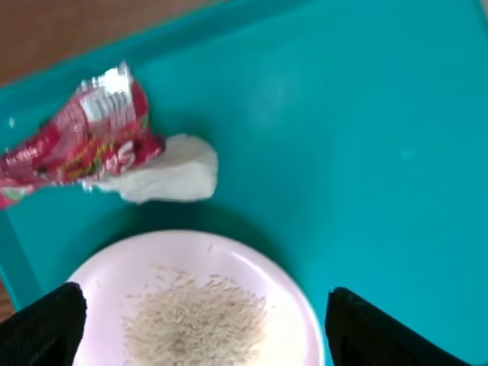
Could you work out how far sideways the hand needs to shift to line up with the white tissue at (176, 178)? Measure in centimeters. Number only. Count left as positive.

+1.7

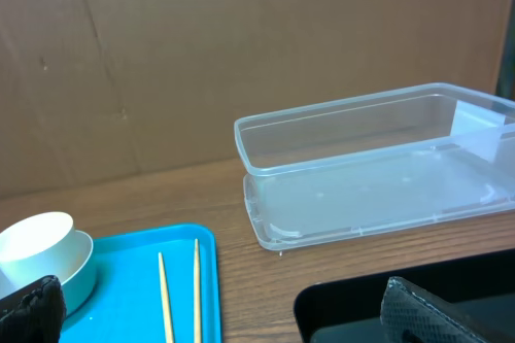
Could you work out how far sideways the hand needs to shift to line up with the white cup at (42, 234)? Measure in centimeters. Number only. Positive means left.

+18.9

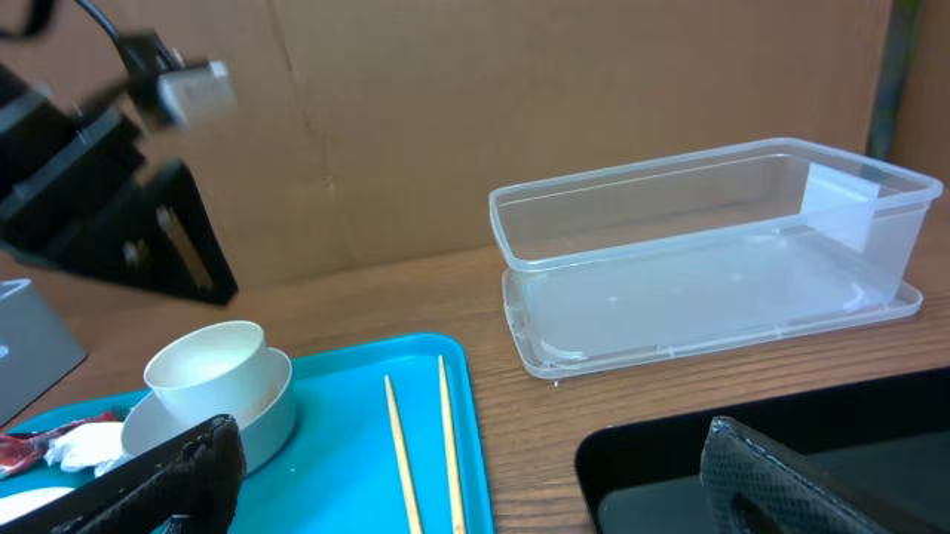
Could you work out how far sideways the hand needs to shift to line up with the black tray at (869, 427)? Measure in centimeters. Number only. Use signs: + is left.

-22.9

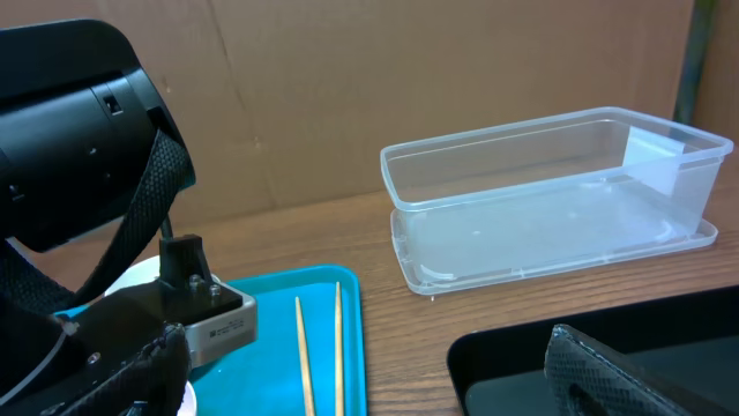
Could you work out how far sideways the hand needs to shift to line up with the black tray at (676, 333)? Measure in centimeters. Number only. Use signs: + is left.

-22.9

